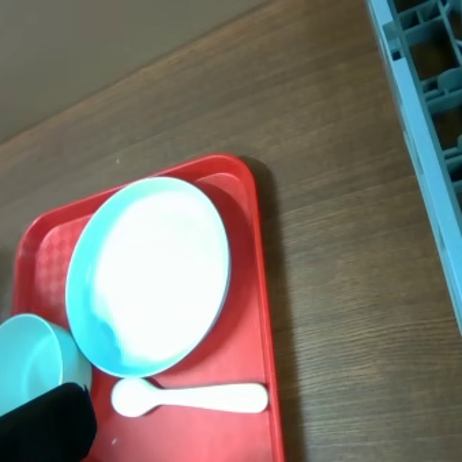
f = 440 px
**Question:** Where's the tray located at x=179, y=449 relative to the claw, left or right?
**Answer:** left

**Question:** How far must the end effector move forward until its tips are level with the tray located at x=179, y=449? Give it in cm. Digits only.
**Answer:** 18.9

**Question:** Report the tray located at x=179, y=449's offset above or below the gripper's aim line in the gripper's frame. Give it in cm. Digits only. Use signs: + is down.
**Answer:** 23.4

